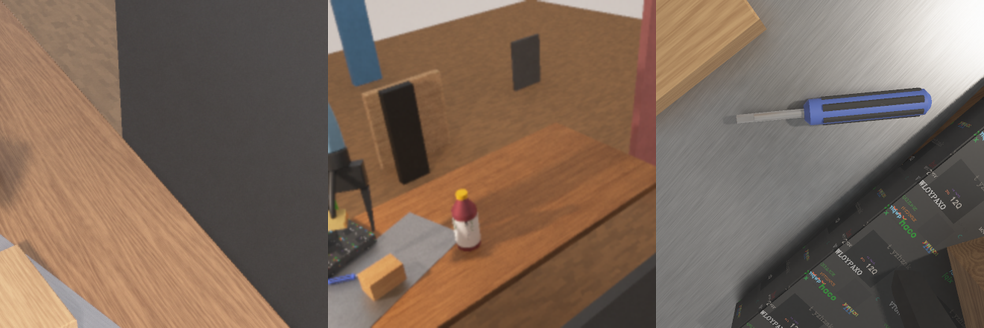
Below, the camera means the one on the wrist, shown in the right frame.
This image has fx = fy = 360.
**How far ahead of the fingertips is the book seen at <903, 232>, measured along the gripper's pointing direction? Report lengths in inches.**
3.2 inches.

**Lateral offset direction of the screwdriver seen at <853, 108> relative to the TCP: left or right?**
Right.

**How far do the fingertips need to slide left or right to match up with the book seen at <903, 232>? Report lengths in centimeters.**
7.9 centimeters to the right.

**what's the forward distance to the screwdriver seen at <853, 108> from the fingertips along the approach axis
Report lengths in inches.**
4.2 inches.

